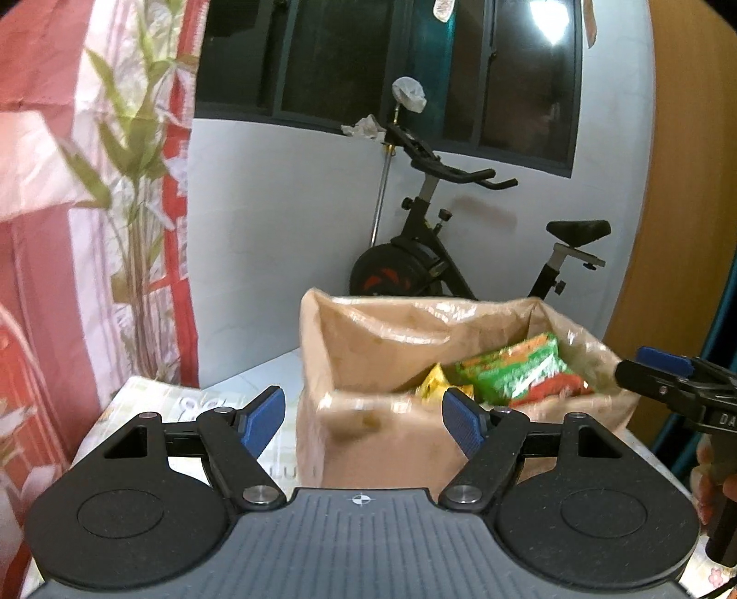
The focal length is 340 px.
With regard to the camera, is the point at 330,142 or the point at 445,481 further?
the point at 330,142

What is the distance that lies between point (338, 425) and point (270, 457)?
0.27 m

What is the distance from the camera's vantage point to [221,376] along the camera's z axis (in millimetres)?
1262

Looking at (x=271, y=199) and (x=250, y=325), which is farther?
(x=250, y=325)

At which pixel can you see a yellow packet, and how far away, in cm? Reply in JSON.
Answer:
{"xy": [435, 383], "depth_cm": 36.4}

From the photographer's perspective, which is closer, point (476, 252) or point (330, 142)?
point (330, 142)

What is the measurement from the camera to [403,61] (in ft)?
5.02

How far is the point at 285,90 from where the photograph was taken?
118.8 centimetres

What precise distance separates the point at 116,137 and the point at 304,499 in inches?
22.25

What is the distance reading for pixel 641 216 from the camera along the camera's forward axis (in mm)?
624

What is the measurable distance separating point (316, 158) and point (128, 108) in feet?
3.25

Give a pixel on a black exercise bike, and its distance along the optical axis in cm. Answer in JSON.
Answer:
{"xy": [416, 223], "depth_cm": 134.4}

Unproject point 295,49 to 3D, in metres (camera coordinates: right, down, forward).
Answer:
(-0.288, -1.124, 1.146)

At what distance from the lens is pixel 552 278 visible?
107.4 centimetres

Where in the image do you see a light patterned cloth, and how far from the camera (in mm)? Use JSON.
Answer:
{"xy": [184, 406], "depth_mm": 460}

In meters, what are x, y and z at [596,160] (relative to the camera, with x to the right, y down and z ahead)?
(0.938, -0.606, 1.049)

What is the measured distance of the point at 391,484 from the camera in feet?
0.68

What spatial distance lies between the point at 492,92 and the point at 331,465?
68.73 inches

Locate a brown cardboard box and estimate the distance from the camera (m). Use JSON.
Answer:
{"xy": [378, 429], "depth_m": 0.185}

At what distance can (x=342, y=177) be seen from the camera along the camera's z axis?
4.763 feet

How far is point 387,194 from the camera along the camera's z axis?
1.70 metres
